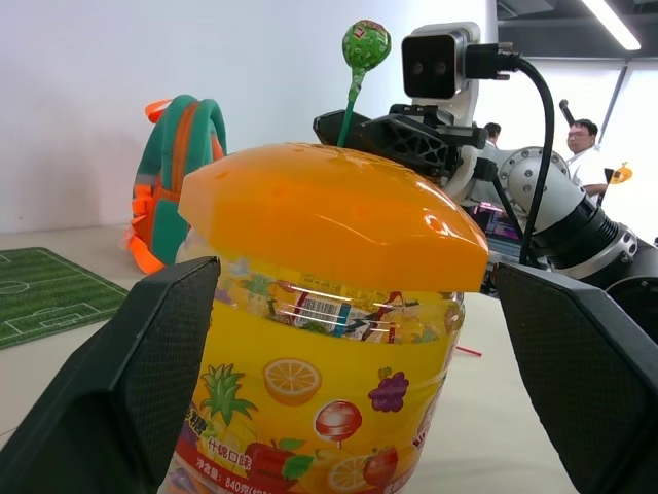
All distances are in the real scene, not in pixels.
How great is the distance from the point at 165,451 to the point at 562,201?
314mm

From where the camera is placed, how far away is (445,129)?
258mm

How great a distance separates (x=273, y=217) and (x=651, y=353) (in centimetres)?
9.7

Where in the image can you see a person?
(580, 145)

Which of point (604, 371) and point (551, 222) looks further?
point (551, 222)

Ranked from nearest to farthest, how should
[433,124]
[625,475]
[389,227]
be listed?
[625,475]
[389,227]
[433,124]

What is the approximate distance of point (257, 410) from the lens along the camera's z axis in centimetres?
13.4

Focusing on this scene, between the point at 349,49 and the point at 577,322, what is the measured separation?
0.634 ft

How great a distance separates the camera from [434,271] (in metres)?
0.130

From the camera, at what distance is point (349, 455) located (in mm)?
139

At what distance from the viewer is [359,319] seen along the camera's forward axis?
130 mm

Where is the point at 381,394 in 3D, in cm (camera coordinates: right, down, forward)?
(1.8, 5.0, 13.7)

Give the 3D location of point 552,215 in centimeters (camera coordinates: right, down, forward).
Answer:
(16.9, -2.5, 30.3)

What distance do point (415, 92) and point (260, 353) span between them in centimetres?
21.7

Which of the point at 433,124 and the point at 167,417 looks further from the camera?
the point at 433,124

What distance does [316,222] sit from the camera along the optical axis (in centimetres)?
12.4

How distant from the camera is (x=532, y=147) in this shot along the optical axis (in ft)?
1.007

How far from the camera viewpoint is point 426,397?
0.151m
